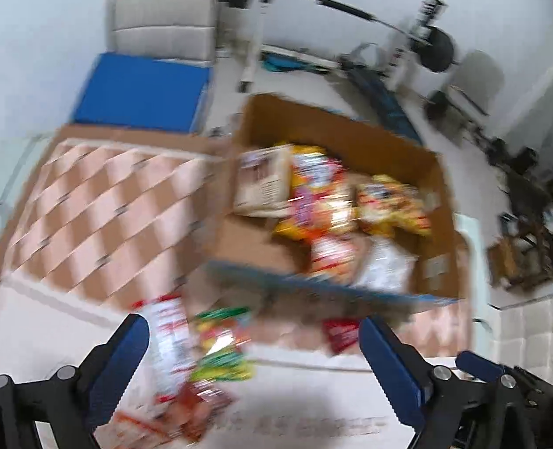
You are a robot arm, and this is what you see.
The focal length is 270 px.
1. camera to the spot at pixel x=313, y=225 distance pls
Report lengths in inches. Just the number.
14.5
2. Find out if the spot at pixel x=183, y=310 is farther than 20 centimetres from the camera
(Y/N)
Y
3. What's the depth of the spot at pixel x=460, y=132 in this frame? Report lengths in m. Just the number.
2.036
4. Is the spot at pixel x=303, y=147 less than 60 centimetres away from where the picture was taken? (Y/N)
Y
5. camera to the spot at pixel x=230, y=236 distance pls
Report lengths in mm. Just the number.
360
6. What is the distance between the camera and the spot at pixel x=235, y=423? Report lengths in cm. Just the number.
26.4
